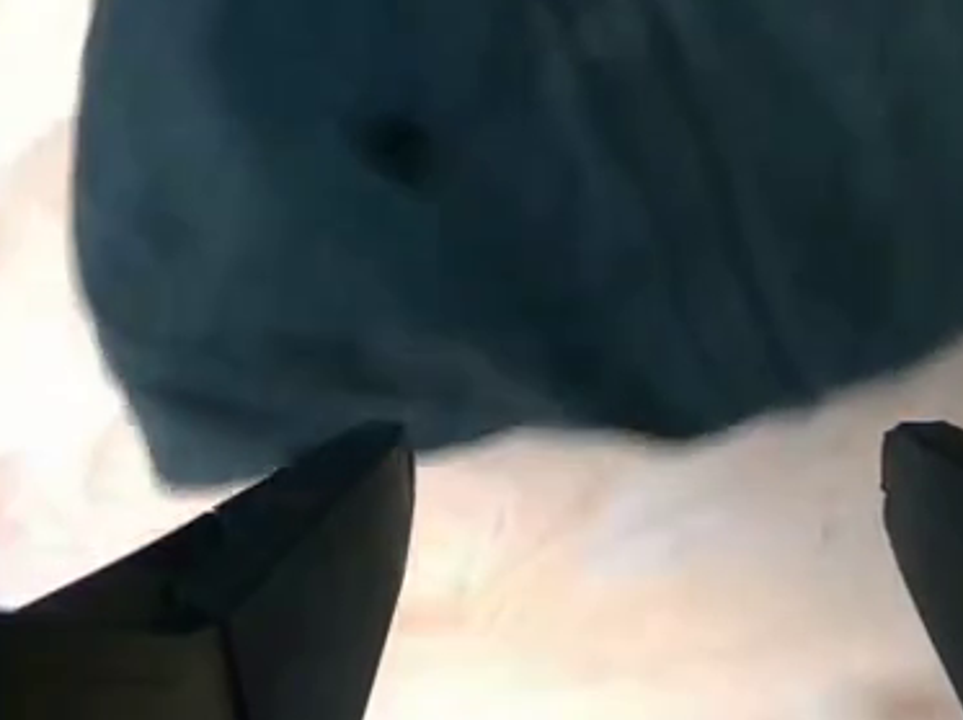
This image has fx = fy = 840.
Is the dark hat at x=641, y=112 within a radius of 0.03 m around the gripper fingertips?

No

